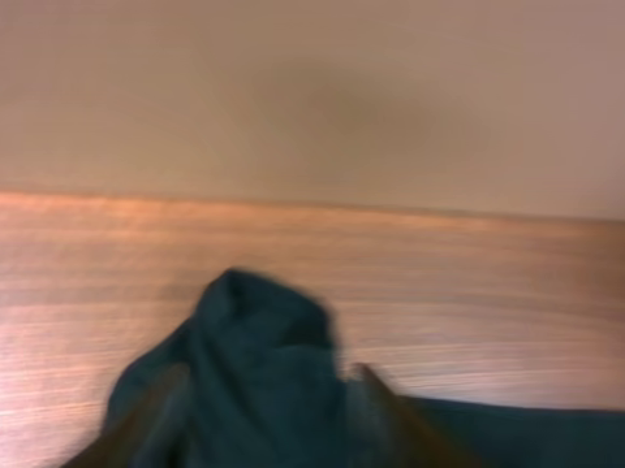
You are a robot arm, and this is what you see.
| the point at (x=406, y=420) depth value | 3 inches |
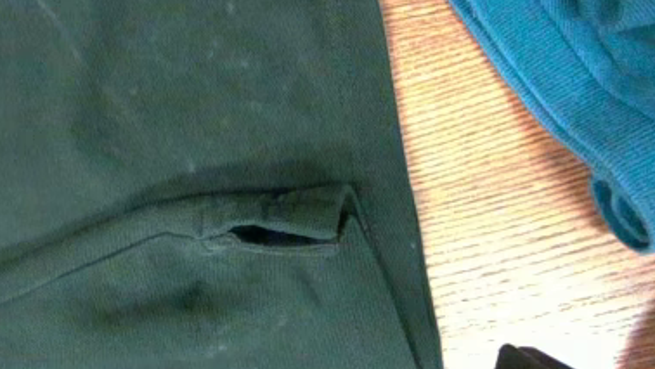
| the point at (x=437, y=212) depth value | 8 inches |
